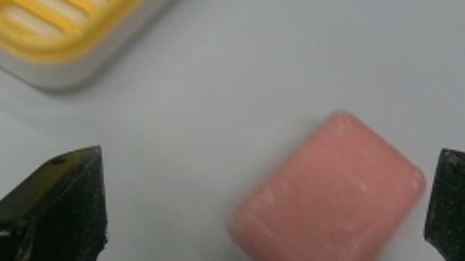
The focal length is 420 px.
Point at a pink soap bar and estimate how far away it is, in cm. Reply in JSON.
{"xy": [316, 219], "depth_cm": 16.0}
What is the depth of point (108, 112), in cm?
20.3
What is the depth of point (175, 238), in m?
0.178
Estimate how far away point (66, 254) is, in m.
0.075
